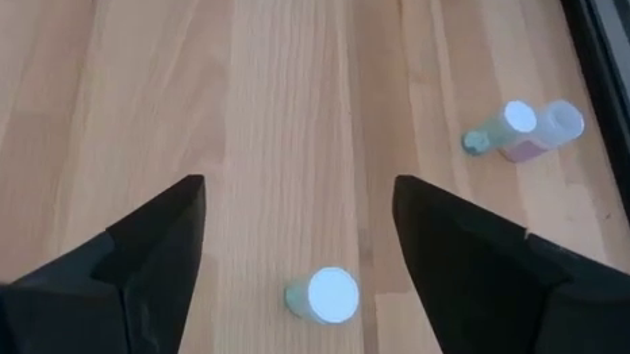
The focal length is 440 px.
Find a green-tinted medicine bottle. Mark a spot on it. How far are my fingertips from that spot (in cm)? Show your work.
Where the fingertips would meet: pixel (299, 200), depth ≈ 10.9 cm
Green-tinted medicine bottle: pixel (318, 293), depth ≈ 21.7 cm
Forward = object depth - fingertip depth = 21.7 - 10.9 = 10.8 cm
Right of the fingertips ≈ 2.0 cm
Down from the fingertips ≈ 6.5 cm
Straight-line distance = sqrt(forward^2 + right^2 + down^2) = sqrt(10.8^2 + 2.0^2 + 6.5^2) = 12.8 cm
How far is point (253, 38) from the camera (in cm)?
34.0
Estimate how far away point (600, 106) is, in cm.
42.4
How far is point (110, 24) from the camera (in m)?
0.32
